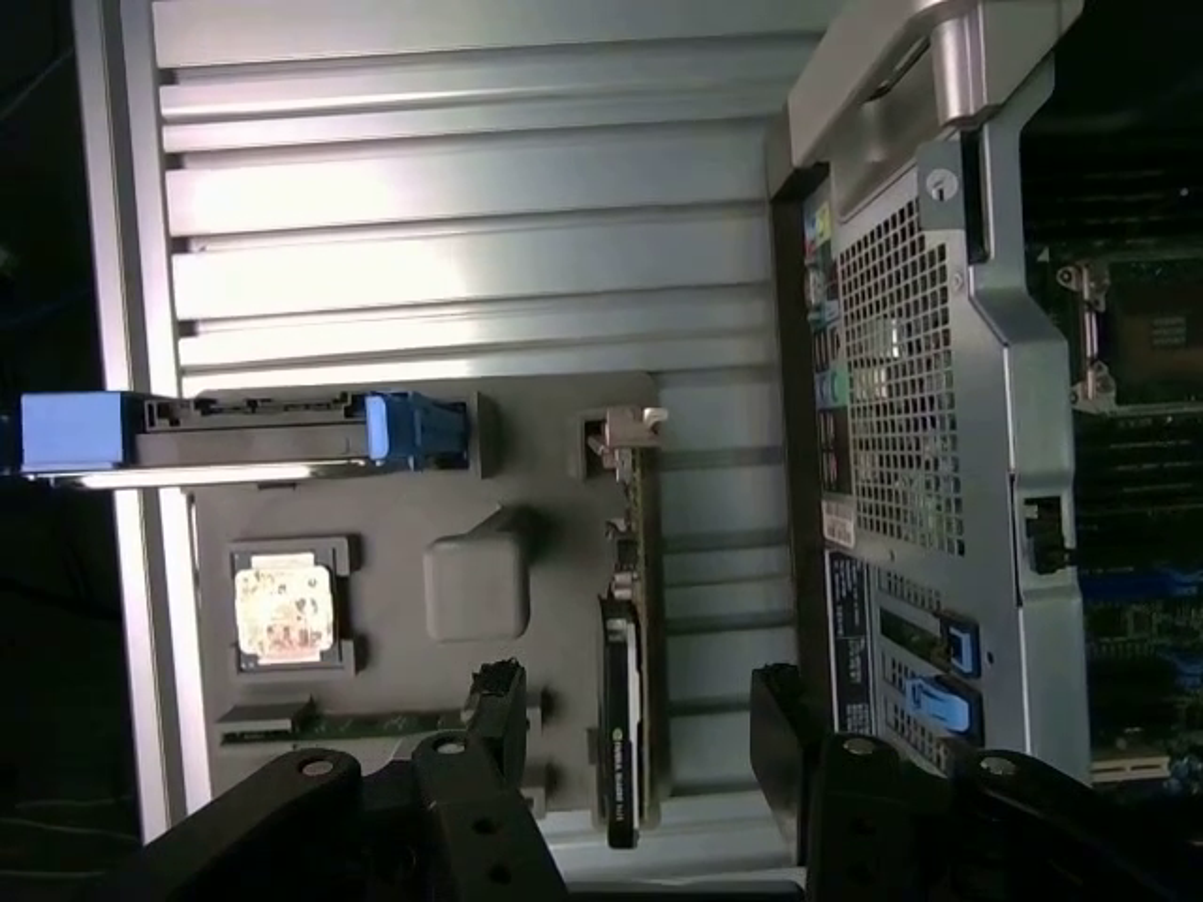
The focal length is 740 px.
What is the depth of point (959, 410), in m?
0.211
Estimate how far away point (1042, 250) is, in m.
0.337
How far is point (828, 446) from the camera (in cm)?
32.6
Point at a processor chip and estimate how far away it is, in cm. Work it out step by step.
Pixel: (282, 596)
Opposite edges: (285, 557), (285, 664)
Apparent size = 664 - 557 = 107 px
True size ≈ 4.9 cm
Distance from the camera = focal length · true size / apparent size = 740 · 4.9 / 107 = 33.9 cm
